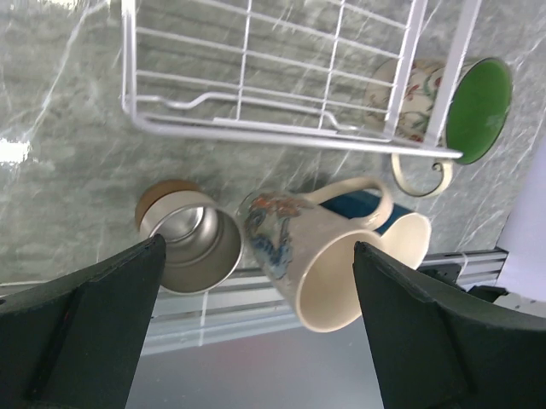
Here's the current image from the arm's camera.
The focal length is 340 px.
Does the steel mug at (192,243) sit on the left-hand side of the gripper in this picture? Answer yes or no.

yes

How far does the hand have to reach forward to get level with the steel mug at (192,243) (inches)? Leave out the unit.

4

